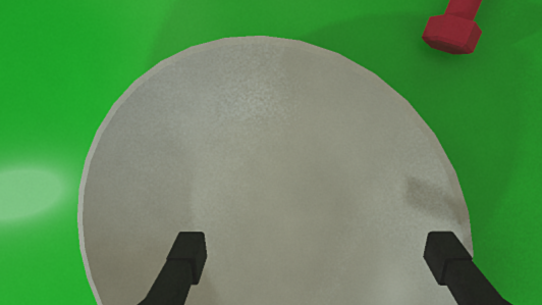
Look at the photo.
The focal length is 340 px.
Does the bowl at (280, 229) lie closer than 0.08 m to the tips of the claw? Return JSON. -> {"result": true}
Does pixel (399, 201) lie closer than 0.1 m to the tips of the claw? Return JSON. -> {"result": true}
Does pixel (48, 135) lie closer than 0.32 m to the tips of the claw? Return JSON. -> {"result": true}
